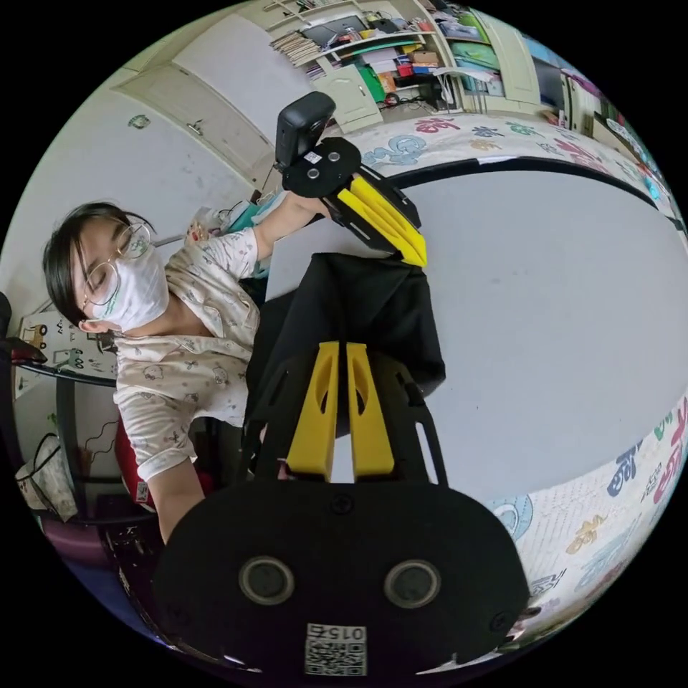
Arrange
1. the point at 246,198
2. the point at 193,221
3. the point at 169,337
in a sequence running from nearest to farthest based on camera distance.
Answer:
the point at 169,337, the point at 193,221, the point at 246,198

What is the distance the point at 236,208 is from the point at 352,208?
175.2 centimetres

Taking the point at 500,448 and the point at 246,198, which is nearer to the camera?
the point at 500,448

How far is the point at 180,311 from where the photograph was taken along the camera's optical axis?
0.47m

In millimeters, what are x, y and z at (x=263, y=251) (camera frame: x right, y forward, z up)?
(-257, 562, 309)

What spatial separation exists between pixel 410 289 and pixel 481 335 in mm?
124

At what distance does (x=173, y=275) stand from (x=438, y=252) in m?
0.70

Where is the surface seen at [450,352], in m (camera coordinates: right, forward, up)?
(0.153, 0.270, -0.003)

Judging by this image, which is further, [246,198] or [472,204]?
[246,198]

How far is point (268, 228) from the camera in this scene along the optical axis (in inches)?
18.91

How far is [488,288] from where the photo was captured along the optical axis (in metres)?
0.26

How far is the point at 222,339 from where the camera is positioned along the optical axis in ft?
1.85

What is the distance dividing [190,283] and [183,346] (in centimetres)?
19.2

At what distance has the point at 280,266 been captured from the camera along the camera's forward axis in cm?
45.2

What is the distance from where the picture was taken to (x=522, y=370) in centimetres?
21.9

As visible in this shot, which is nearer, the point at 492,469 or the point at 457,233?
the point at 492,469

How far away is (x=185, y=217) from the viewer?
1252 mm

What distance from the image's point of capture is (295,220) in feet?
1.39

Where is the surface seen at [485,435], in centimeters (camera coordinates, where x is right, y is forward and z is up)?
(19.6, 22.7, -11.8)

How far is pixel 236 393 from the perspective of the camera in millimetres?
607

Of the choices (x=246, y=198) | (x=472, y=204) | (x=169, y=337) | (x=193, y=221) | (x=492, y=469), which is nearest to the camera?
(x=492, y=469)

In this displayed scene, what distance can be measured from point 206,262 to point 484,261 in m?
0.71

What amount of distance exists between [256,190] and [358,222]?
109.27 inches
